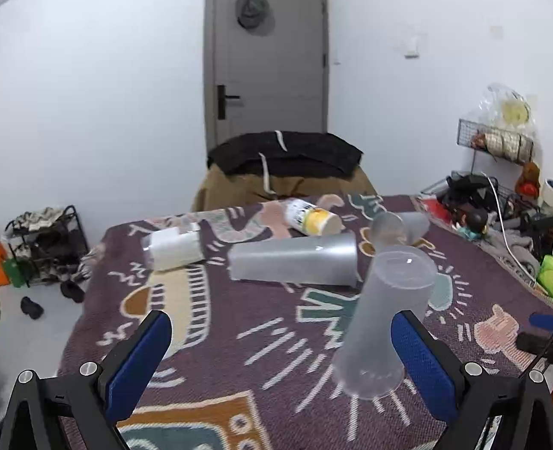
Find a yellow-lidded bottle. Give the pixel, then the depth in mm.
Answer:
(311,218), 507 mm

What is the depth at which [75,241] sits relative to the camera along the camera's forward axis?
147.1 centimetres

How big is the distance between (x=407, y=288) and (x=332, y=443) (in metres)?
0.167

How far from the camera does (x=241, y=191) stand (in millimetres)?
793

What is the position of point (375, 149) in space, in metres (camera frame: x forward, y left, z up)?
(1.433, -0.577, 0.444)

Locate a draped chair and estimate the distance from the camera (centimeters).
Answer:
[285, 168], 82.6 centimeters

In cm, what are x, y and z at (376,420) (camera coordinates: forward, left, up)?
(20.0, -10.2, -19.8)

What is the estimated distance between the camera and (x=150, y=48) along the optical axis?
4.176ft

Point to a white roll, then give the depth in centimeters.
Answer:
[174, 245], 42.1 centimeters

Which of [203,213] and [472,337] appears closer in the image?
[472,337]

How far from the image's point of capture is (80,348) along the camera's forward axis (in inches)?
9.26

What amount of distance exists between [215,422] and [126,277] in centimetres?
30.6

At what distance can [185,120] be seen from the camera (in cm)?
157.5

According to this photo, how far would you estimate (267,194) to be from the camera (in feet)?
2.704

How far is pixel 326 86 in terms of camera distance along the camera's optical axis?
5.800 ft

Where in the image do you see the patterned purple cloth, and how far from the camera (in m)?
[268,348], 0.298 m

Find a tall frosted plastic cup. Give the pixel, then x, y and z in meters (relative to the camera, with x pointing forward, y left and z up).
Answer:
[384,318], at (0.191, -0.088, -0.075)

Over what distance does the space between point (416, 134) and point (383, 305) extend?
1.200 m

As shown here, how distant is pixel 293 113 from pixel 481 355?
1.841 m

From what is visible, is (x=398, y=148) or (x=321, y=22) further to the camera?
(x=321, y=22)

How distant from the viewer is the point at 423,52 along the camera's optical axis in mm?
896
